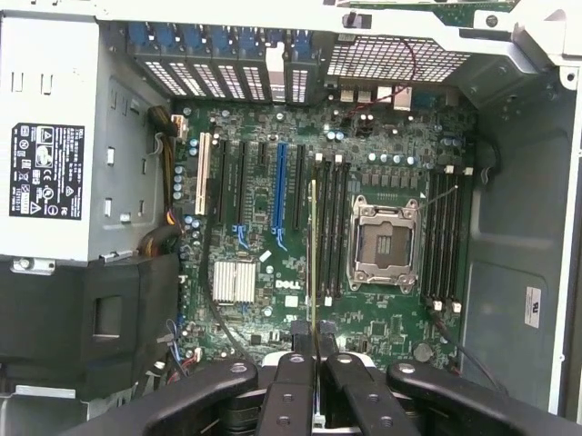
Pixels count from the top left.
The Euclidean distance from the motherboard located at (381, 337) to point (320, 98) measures 27 centimetres.
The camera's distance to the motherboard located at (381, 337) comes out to 39 centimetres.
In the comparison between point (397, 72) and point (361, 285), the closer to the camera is point (397, 72).
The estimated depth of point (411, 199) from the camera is 38 centimetres.
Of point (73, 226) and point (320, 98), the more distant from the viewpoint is point (320, 98).
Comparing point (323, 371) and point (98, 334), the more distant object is point (98, 334).
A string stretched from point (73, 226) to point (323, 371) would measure 21 centimetres.
